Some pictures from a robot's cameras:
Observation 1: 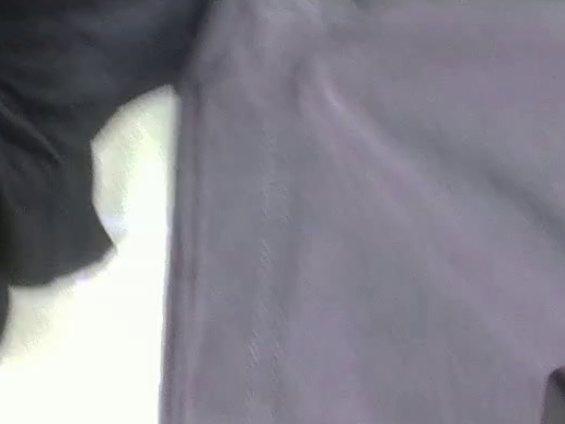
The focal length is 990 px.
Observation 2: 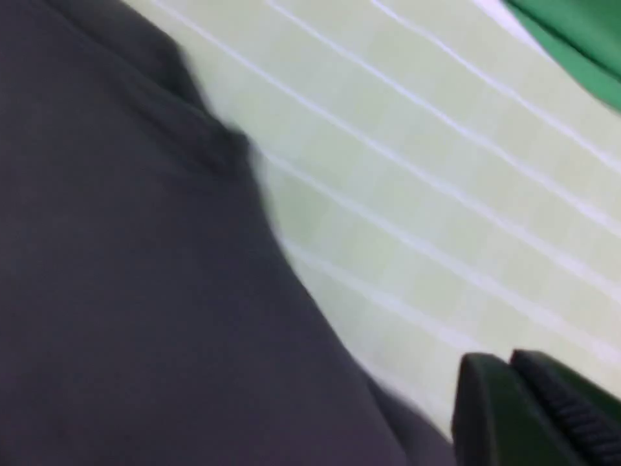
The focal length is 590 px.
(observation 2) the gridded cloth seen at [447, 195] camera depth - 33.1 cm
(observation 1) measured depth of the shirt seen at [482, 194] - 24.6 cm
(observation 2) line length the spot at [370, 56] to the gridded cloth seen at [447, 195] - 8.8 cm
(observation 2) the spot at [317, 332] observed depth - 29.7 cm
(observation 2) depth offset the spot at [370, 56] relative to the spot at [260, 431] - 4.7 cm
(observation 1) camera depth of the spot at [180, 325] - 24.8 cm
